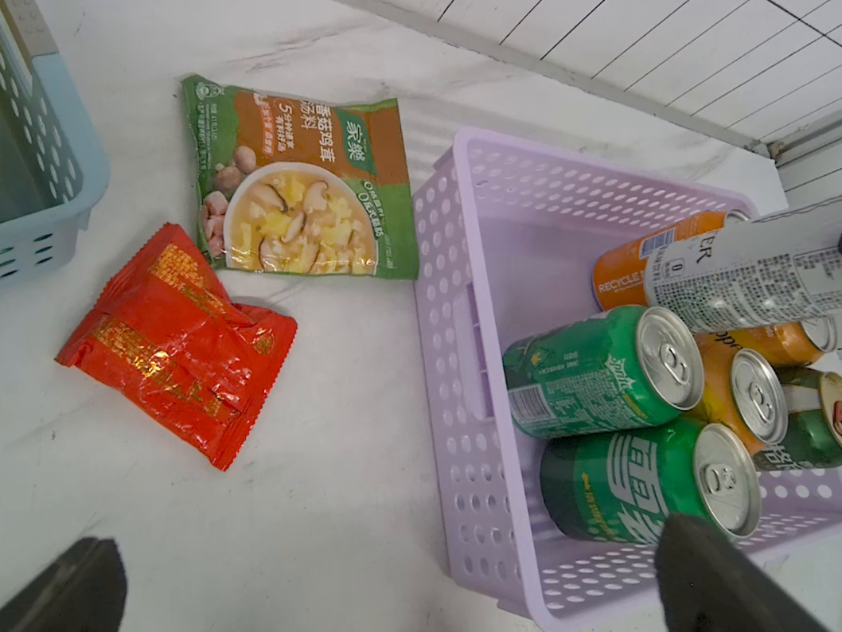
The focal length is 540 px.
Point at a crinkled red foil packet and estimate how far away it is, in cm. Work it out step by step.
Location: (192, 353)
Opposite edges: (106, 285), (267, 393)
Apparent size = sqrt((267 - 106)^2 + (393 - 285)^2) = 194 px
True size ≈ 9.9 cm
Distance = focal length * true size / apparent size = 540 * 9.9 / 194 = 27.6 cm
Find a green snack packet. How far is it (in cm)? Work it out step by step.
Location: (303, 164)
Opposite edges: (198, 172), (408, 183)
Apparent size = sqrt((408 - 198)^2 + (183 - 172)^2) = 210 px
True size ≈ 14.2 cm
Distance = focal length * true size / apparent size = 540 * 14.2 / 210 = 36.5 cm
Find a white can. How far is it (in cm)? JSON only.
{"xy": [754, 274], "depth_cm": 30.0}
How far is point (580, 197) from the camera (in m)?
0.417
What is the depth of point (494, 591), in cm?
27.7
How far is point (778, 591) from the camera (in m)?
0.070
